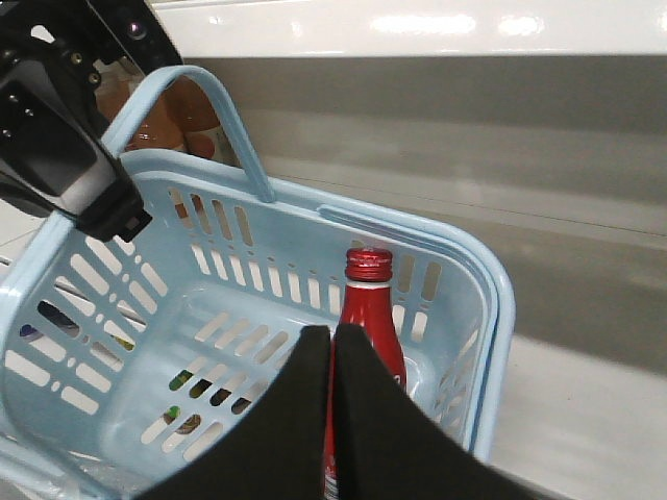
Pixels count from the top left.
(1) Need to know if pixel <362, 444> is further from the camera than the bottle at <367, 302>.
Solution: no
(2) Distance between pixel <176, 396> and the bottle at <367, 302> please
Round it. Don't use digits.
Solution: twenty centimetres
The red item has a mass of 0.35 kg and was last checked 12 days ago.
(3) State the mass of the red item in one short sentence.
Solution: The red item has a mass of 0.35 kg.
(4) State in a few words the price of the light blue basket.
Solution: Can't tell from the photo
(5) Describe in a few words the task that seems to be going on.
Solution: Handling a basket with a red bottle
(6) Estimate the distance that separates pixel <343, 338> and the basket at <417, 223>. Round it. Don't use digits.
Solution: twenty centimetres
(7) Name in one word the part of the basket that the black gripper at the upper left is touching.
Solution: Handle
